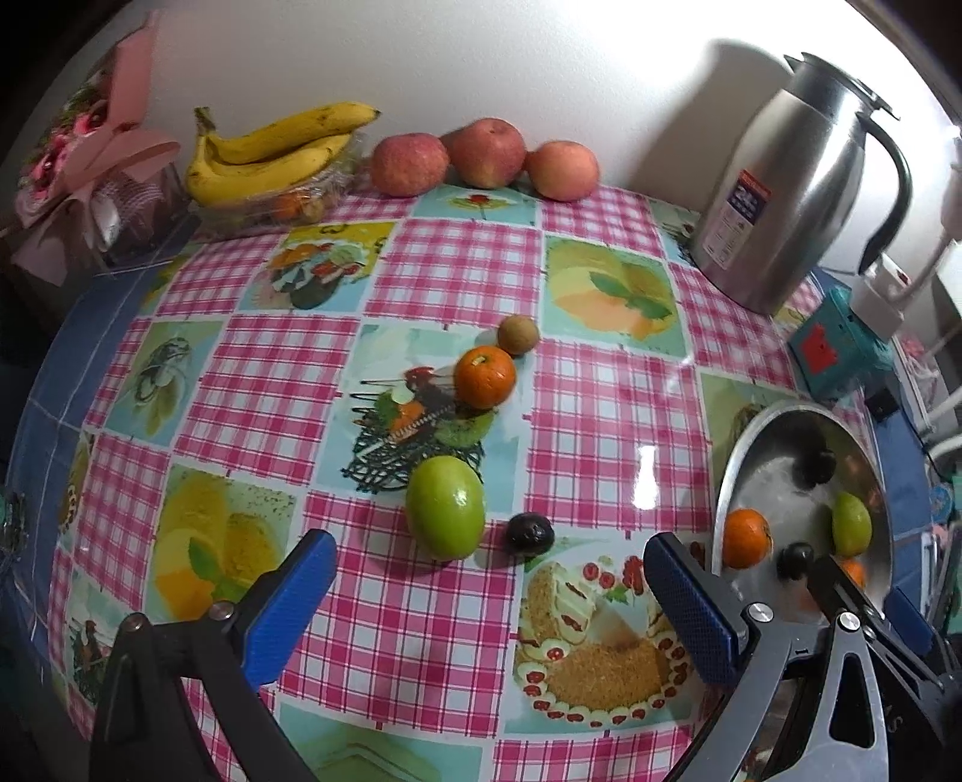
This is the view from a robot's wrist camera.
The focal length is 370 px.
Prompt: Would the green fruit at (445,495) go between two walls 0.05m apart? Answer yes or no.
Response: yes

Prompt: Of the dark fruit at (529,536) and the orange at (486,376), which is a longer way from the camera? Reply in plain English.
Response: Of the dark fruit at (529,536) and the orange at (486,376), the more distant from the viewpoint is the orange.

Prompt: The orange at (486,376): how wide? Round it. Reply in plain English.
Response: The width across the orange at (486,376) works out to 0.03m.

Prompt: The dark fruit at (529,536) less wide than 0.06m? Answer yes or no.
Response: yes

